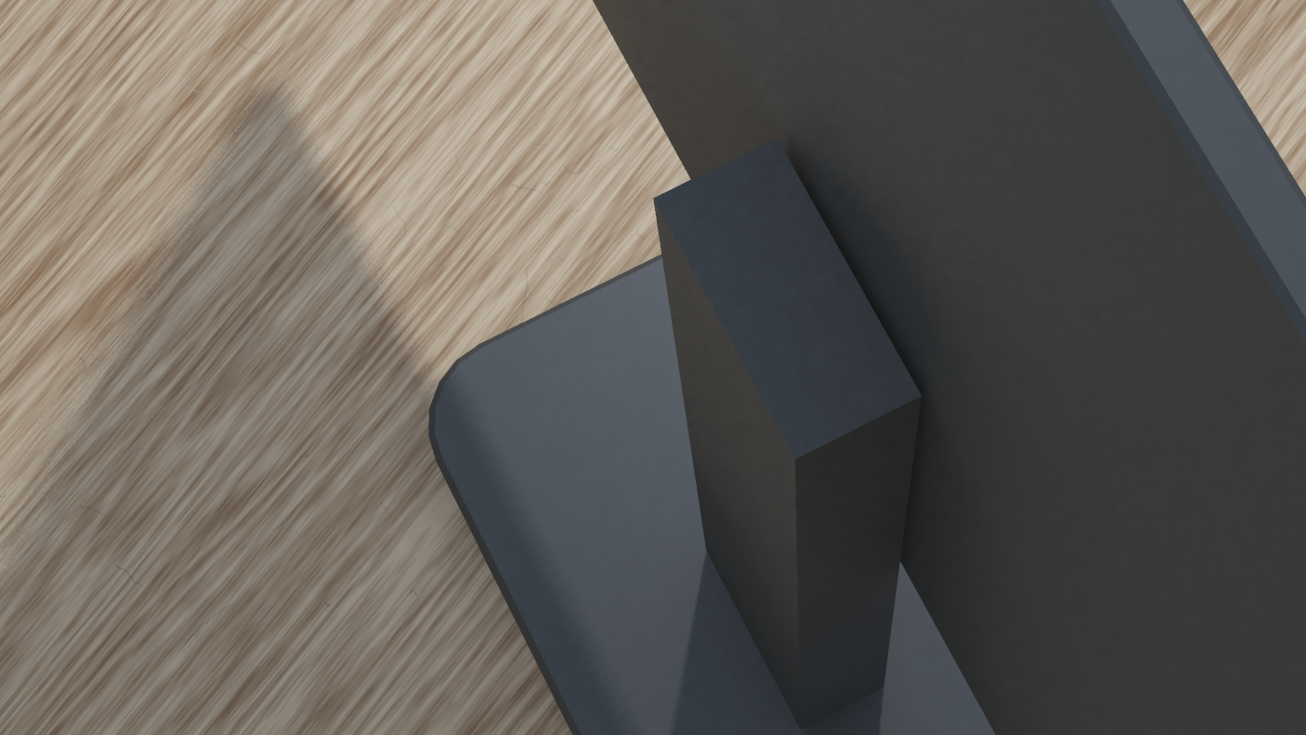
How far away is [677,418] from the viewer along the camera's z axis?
30.62 inches

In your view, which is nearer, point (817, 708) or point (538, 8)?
point (817, 708)

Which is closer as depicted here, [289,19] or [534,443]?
[534,443]

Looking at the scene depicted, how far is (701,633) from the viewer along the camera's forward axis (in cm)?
76.0

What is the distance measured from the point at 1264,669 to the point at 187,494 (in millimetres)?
474

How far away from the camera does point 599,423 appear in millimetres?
779

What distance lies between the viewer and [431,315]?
31.54 inches

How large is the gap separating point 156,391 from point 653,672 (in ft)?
0.540

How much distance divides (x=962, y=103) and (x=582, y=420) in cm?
41.3

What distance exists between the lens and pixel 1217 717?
1.319 feet

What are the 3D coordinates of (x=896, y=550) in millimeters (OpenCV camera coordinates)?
(52, 39, 603)

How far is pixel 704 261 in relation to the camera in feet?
1.656

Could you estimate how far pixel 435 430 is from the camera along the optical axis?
2.561ft

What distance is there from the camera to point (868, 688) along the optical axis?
29.29 inches

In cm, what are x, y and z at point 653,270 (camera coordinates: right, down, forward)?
(0.0, -2.7, 79.1)

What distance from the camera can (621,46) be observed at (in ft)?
2.163

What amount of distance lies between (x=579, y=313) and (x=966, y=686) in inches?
5.86

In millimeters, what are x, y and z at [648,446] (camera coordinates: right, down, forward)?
(-1, 22, 776)

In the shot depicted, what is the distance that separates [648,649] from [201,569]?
0.128 metres

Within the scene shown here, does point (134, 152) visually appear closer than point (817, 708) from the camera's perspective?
No
